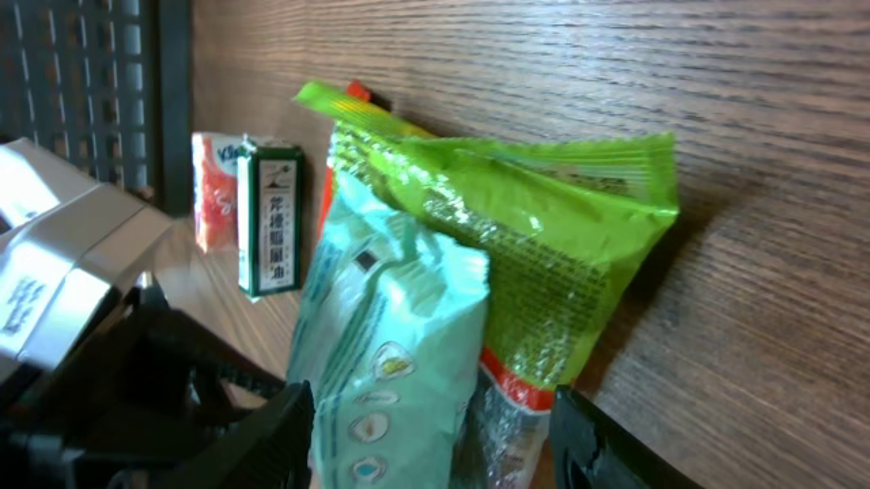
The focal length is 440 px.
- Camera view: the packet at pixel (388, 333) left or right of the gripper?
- left
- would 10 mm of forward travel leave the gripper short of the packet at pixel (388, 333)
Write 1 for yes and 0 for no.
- 1
